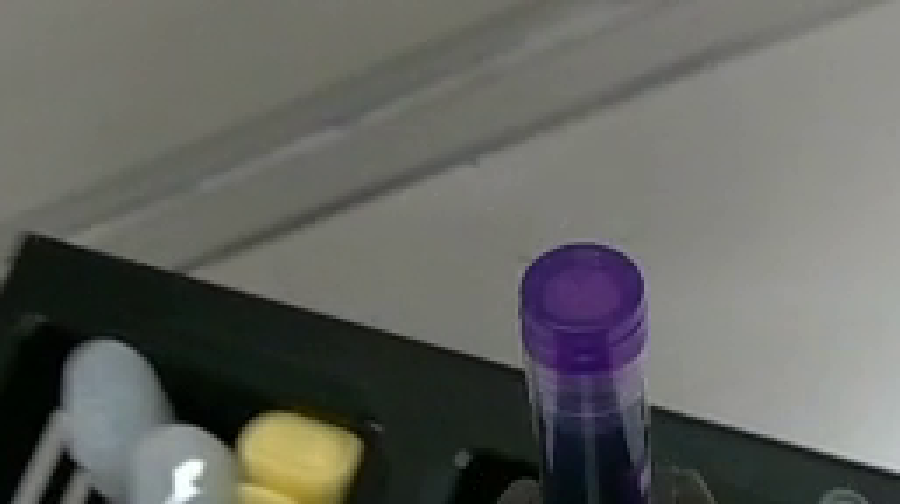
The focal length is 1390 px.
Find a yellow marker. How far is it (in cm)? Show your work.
Position in the image: (306, 460)
Edges: (238, 452), (345, 495)
Apparent size = √((345 - 238)² + (495 - 452)²) = 115 px
True size ≈ 2.0 cm
Distance = focal length × true size / apparent size = 1390 × 2.0 / 115 = 24.2 cm
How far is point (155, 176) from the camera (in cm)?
43.3
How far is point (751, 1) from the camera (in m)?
0.403
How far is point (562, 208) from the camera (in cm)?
38.3
